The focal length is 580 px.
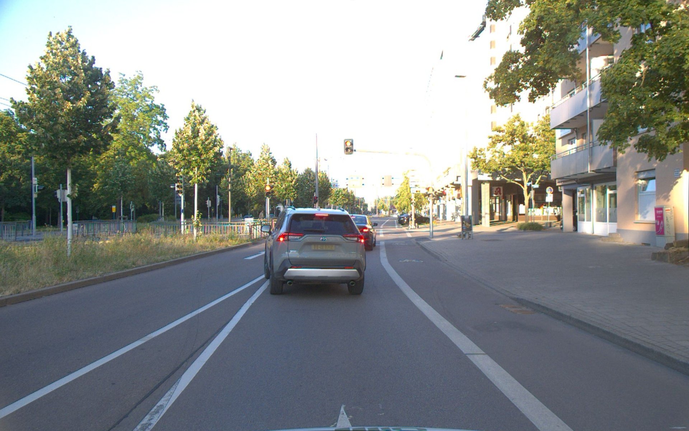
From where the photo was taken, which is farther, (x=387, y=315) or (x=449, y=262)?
(x=449, y=262)

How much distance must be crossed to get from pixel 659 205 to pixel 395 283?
11263mm

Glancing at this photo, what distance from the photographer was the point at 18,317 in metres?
8.42

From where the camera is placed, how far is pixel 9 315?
8.66m

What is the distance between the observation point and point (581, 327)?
333 inches

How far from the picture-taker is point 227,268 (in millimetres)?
16288

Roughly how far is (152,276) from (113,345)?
294 inches

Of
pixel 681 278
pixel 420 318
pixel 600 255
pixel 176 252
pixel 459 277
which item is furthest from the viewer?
pixel 176 252

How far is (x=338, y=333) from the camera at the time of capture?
25.3ft

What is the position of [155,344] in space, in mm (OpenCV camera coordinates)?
(-2313, 1493, 6878)

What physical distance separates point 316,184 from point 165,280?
5858 cm

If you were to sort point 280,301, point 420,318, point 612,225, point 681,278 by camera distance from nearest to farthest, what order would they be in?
1. point 420,318
2. point 280,301
3. point 681,278
4. point 612,225

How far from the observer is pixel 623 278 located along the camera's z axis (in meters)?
12.8

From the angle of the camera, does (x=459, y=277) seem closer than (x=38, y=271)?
No

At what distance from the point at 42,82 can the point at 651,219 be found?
20.4 meters

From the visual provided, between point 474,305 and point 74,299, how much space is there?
714 centimetres

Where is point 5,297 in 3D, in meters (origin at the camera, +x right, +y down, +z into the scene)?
(-5.76, 1.36, 9.68)

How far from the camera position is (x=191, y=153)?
26804 millimetres

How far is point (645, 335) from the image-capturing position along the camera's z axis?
720cm

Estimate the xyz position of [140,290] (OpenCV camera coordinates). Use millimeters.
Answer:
(-4234, 1498, 11708)

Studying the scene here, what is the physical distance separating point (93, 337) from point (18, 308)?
2.84 m

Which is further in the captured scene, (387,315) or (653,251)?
(653,251)

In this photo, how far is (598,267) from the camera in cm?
1503
